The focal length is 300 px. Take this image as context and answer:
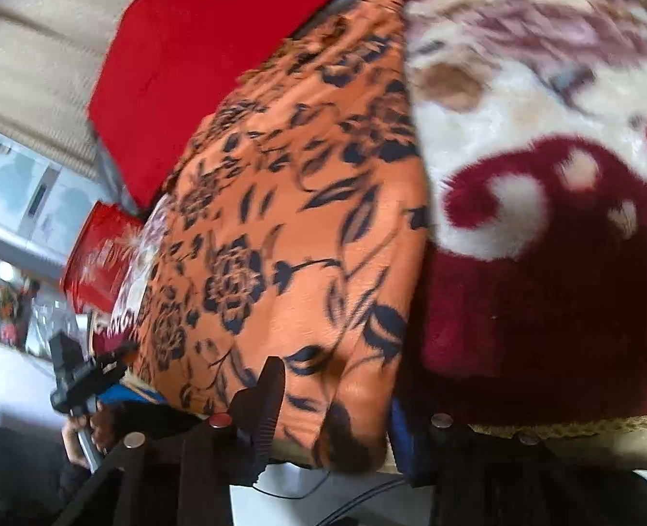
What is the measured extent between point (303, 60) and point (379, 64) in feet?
0.458

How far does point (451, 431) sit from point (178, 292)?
0.266 m

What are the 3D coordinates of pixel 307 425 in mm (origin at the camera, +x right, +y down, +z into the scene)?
(-9, 91, 149)

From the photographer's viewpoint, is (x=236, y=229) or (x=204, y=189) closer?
(x=236, y=229)

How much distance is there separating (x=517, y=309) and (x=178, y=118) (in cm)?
77.3

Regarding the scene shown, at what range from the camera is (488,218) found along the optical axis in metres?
0.108

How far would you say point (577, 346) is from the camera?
0.074 metres

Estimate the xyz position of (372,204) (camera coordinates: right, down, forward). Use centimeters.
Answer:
(2.3, -2.8, 13.8)

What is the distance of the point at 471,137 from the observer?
0.121 m

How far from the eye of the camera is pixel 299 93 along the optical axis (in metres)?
0.223

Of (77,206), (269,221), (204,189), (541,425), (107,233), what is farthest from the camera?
(77,206)

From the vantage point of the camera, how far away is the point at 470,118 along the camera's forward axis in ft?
0.406

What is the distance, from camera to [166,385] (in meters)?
0.258

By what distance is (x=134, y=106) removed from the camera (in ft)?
2.133

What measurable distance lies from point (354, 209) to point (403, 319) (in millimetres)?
63

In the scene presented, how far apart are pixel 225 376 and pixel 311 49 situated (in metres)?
0.321

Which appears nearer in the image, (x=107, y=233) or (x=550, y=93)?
(x=550, y=93)

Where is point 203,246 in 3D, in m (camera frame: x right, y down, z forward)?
(-0.112, -0.017, 0.262)

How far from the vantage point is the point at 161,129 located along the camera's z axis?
65.7 cm

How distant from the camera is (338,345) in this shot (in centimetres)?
14.2

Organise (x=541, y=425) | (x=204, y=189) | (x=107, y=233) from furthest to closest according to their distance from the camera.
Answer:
(x=107, y=233), (x=204, y=189), (x=541, y=425)

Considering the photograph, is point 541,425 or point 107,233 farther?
point 107,233
